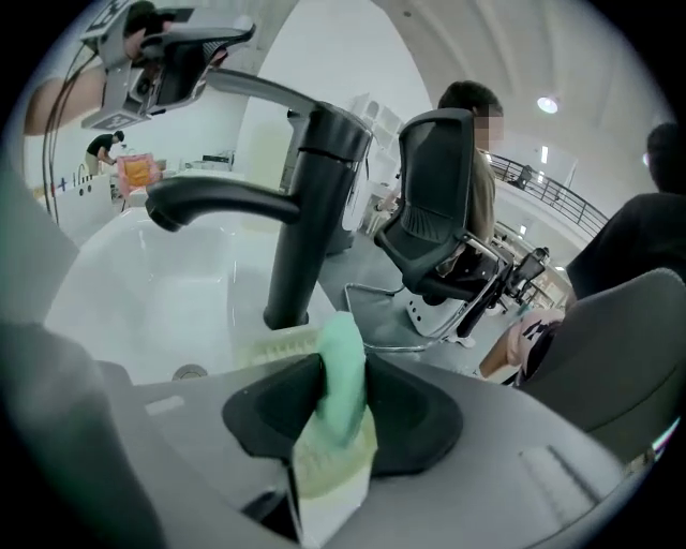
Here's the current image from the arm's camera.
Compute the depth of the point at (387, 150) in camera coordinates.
2.09 m.

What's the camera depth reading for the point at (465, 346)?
Its depth is about 0.92 m.

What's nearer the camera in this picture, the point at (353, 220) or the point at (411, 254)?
The point at (411, 254) is nearer the lens.

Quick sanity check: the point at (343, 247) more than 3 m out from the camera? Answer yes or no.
no

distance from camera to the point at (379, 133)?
1.87 m or so.

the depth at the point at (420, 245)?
Approximately 0.59 m.

